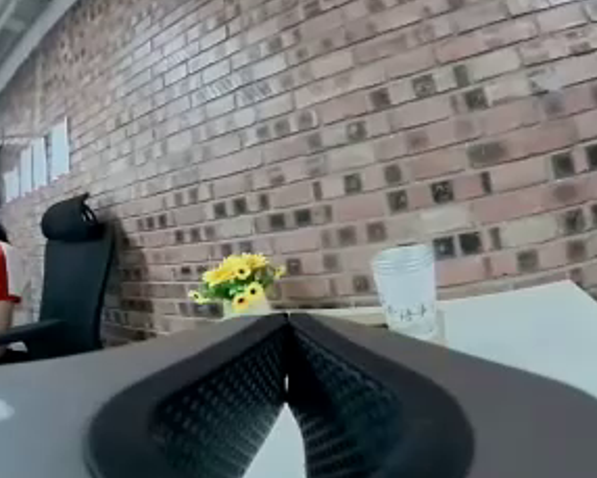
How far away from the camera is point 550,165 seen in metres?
0.513

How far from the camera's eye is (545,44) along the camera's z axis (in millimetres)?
460

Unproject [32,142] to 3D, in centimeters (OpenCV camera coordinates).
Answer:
(-157.6, -47.9, 146.8)

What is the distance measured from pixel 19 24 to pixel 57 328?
87.06 inches

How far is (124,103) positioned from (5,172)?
5.409 ft

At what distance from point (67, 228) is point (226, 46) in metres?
0.871

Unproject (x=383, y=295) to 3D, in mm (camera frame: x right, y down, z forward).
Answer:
(91, 63, 345)

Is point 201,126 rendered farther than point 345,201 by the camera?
Yes

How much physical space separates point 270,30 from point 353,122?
35.8cm

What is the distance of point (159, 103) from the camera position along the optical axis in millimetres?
931

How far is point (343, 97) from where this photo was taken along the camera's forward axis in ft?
2.194

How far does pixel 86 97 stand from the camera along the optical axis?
1.145m

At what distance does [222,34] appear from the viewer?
2.570 feet

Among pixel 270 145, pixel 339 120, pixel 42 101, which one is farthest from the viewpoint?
pixel 42 101

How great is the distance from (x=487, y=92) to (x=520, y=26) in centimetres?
16.6

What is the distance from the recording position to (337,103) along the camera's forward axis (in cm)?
67.8

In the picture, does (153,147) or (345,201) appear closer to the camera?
(345,201)

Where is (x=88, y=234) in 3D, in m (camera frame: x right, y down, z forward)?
(-0.752, 0.016, 1.029)

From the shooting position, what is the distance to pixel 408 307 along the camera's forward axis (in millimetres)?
331

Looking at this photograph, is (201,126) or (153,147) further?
(153,147)

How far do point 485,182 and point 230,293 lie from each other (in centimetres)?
55.4

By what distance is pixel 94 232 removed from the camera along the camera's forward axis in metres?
1.040

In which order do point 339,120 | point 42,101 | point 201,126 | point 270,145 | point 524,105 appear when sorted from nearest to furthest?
1. point 524,105
2. point 339,120
3. point 270,145
4. point 201,126
5. point 42,101
